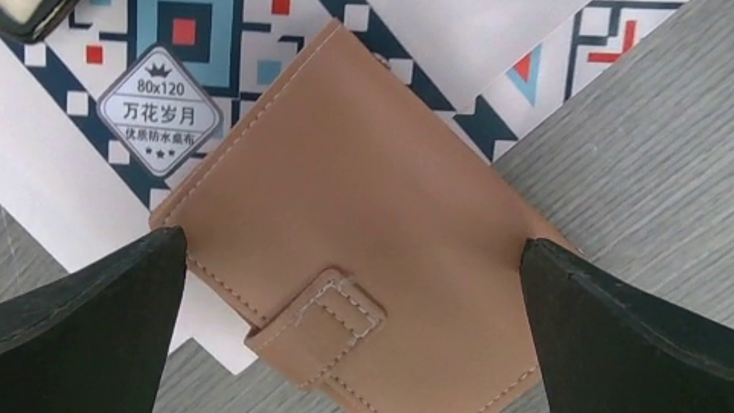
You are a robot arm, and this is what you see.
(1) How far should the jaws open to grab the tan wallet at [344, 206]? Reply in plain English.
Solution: 10.0 centimetres wide.
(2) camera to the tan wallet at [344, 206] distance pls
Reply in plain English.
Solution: Roughly 14.8 centimetres from the viewpoint.
